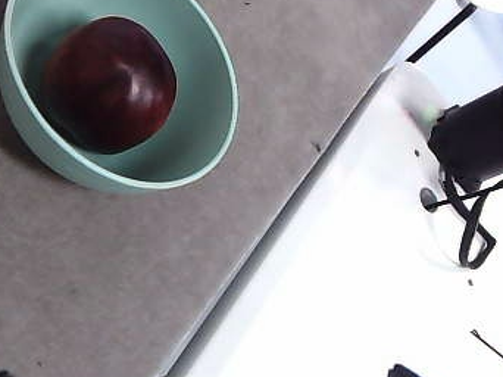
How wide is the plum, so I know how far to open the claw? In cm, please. Best guess: 5.8 centimetres.
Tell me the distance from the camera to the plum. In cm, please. Approximately 29.7 centimetres.
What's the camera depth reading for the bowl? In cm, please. About 32.0 centimetres.
